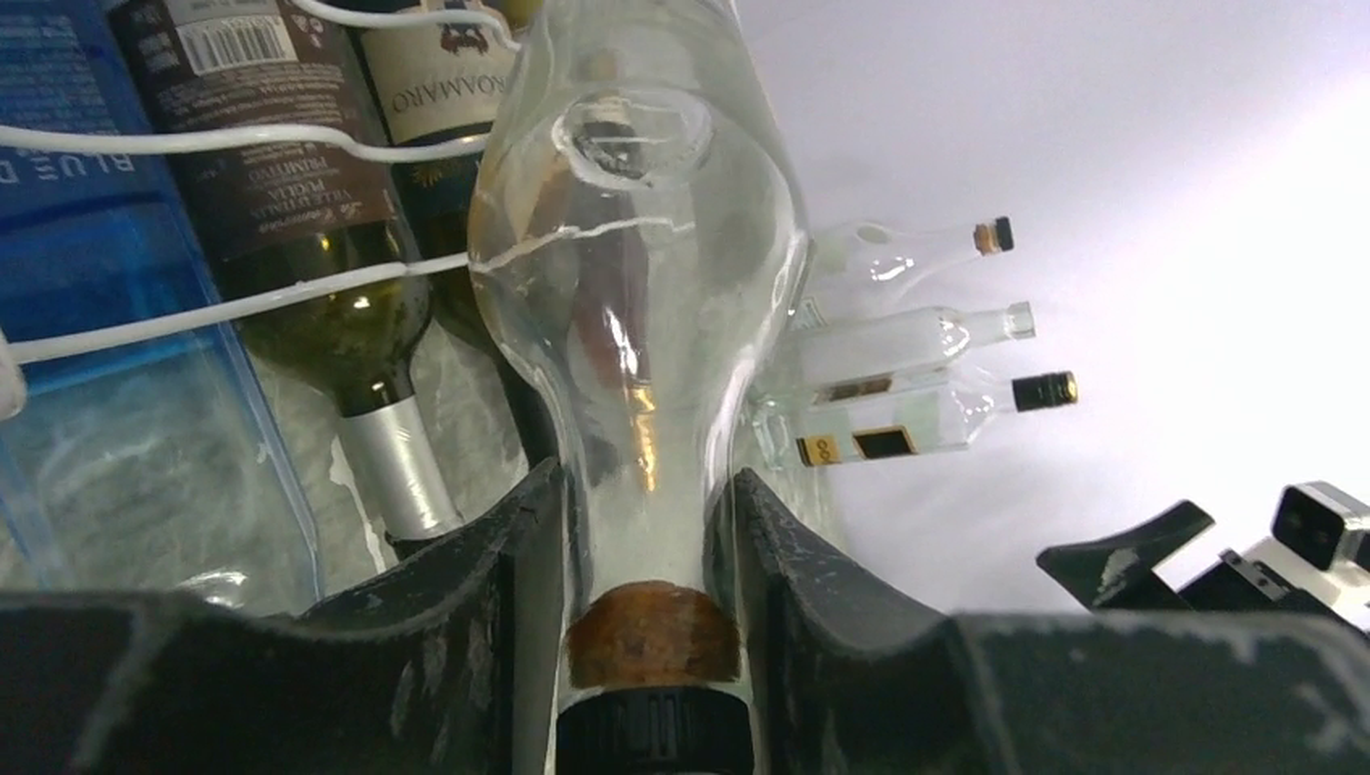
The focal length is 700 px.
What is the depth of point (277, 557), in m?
0.269
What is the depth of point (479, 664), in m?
0.070
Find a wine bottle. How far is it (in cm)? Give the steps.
Location: (892, 415)
Edges: (911, 375), (920, 452)
Apparent size = sqrt((920 - 911)^2 + (452 - 375)^2) = 78 px
Physical size ≈ 6.8 cm
Distance = focal length * physical size / apparent size = 700 * 6.8 / 78 = 61.0 cm
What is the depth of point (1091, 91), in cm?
68.6
